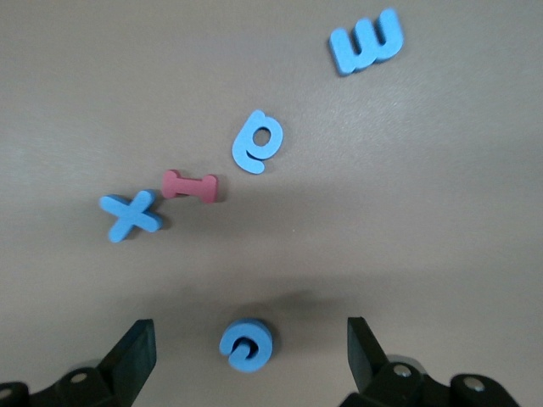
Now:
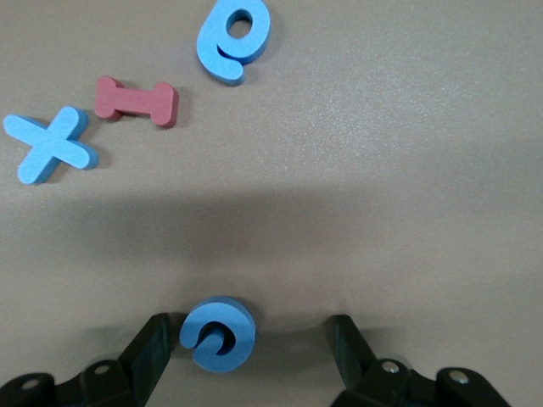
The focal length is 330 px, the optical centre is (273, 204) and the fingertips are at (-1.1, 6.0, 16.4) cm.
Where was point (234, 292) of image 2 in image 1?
[258, 315]
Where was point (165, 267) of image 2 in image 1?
[207, 298]
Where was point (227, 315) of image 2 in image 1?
[252, 332]
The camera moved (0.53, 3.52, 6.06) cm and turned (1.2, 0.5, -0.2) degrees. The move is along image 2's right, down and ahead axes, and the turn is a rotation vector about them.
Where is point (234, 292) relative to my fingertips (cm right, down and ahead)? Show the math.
Match in image 1: (258, 315)
Lens distortion: small
Without the rotation = (258, 315) rotated by (-1.2, -0.5, 0.2) degrees = (255, 323)
Parallax in y = 323 - 292 = 31 px
Pixels from centre = 323 - 204 = 119 px
Depth = (focal length * move down - pixels from centre * move ahead) / parallax = (330 * 3.52 - 119 * 6.06) / 31 = (1161.6 - 721.14) / 31 = 440.46 / 31 = 14.2 cm
Right of the camera = (x - centre x) * depth / focal length = (234 - 273) * 14.2 / 330 = -1.7 cm
Down from the camera = (y - centre y) * depth / focal length = (292 - 204) * 14.2 / 330 = 3.8 cm
From the fingertips = (right, down, depth) - fingertips = (-1.7, 3.8, 14.2) - (-1.1, 6.0, 16.4) = (-0.6, -2.2, -2.2) cm
Would closing now pinch that exact spot? no
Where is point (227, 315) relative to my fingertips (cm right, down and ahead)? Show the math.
Match in image 1: (252, 332)
Lens distortion: small
Without the rotation = (252, 332) rotated by (-1.2, -0.5, 0.2) degrees = (248, 340)
Parallax in y = 340 - 315 = 25 px
Pixels from centre = 340 - 204 = 136 px
Depth = (focal length * move down - pixels from centre * move ahead) / parallax = (330 * 3.52 - 136 * 6.06) / 25 = (1161.6 - 824.16) / 25 = 337.44 / 25 = 13.5 cm
Right of the camera = (x - centre x) * depth / focal length = (227 - 273) * 13.5 / 330 = -1.9 cm
Down from the camera = (y - centre y) * depth / focal length = (315 - 204) * 13.5 / 330 = 4.5 cm
From the fingertips = (right, down, depth) - fingertips = (-1.9, 4.5, 13.5) - (-1.1, 6.0, 16.4) = (-0.8, -1.5, -2.9) cm
Would closing now pinch that exact spot? no
